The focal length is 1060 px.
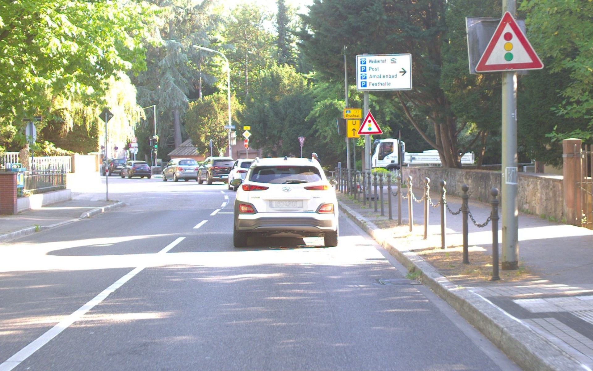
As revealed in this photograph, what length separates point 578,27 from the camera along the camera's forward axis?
27.2 m

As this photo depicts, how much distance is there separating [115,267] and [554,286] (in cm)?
629

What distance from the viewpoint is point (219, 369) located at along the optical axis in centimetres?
759

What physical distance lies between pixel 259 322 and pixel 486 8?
90.1ft

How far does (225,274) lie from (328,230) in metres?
4.57

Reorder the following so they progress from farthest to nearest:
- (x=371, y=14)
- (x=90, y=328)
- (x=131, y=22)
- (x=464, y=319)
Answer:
(x=371, y=14) > (x=131, y=22) > (x=464, y=319) > (x=90, y=328)

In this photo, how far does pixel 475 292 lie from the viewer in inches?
434

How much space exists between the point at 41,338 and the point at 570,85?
2530 centimetres

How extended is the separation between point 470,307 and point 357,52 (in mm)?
32053

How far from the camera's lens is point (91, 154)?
54250 mm

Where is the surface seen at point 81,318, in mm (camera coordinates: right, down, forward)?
(-2021, 1284, 10027)

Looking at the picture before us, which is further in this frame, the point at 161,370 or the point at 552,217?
the point at 552,217

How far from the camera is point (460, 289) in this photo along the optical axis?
38.2ft

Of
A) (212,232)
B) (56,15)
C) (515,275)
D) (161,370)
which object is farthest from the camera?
(56,15)

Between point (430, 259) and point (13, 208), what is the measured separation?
60.3 feet

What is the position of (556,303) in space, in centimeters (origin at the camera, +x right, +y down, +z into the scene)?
(243, 112, 982)

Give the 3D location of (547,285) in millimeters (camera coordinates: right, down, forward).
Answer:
(2762, 1128, 11562)

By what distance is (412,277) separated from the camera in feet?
45.2

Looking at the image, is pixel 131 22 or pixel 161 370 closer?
pixel 161 370

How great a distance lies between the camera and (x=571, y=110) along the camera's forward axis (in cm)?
3152

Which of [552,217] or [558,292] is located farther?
[552,217]

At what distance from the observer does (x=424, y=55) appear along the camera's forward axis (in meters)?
42.4

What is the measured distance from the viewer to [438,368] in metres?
7.77
